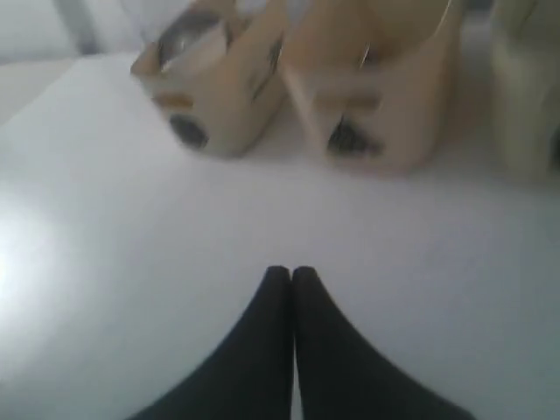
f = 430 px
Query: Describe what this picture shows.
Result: A blurry view of a pale tabletop with several tan open containers along the far side and a dark gripper at the bottom edge.
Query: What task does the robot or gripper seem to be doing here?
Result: It may be sorting items into containers, though nothing is being visibly moved in this view.
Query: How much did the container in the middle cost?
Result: Can't tell from the photo.
Query: How far from the camera would you say pixel x=495, y=195 is, in mm? Tell me briefly.
Result: Pixel x=495, y=195 sits about 523 mm away.
Query: What's the depth of the spot at x=233, y=106 in this frame, in mm? Tell me briefly.
Result: About 611 mm.
Query: At what distance from the camera does pixel x=448, y=342 appear, in mm? Tell me briefly.
Result: It's 418 mm away.
